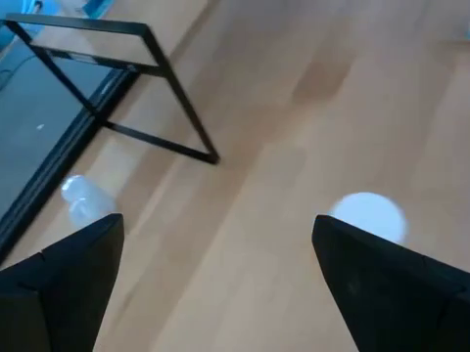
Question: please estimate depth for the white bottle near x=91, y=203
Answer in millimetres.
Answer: 333

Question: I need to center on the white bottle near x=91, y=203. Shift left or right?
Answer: left

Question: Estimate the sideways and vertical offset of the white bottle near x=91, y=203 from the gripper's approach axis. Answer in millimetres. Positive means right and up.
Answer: (-113, -82)

